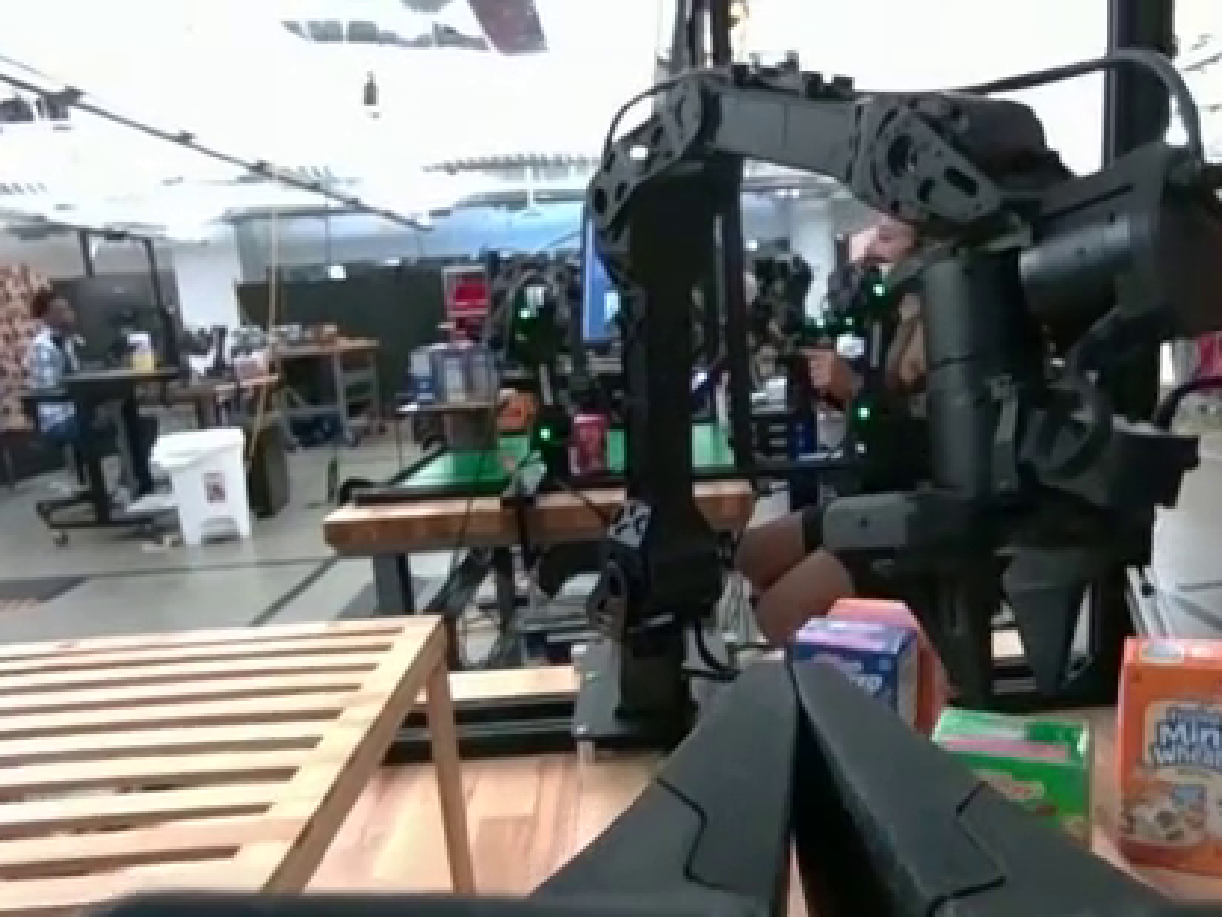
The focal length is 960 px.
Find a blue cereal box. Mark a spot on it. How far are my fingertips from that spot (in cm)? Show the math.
Where the fingertips would meet: at (799, 708), depth: about 11.0 cm
Blue cereal box: at (871, 649), depth: about 57.5 cm
Ahead = object depth - fingertip depth = 57.5 - 11.0 = 46.5 cm
Right of the fingertips: about 8.6 cm
Down from the fingertips: about 4.6 cm
Straight-line distance = sqrt(ahead^2 + right^2 + down^2) = sqrt(46.5^2 + 8.6^2 + 4.6^2) = 47.5 cm
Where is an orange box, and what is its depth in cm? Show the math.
Location: (1199, 681)
Opposite edges: (1185, 872), (1203, 639)
Size in the image = sqrt((1203 - 1185)^2 + (872 - 639)^2) = 234 px
Actual size: about 13.5 cm
Depth = focal length * actual size / size in the image = 960 * 13.5 / 234 = 55.4 cm
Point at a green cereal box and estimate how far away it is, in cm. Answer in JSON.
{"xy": [1022, 752], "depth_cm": 47.0}
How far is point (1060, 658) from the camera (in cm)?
48.3
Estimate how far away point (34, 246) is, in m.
4.945
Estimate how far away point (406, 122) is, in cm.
491.9
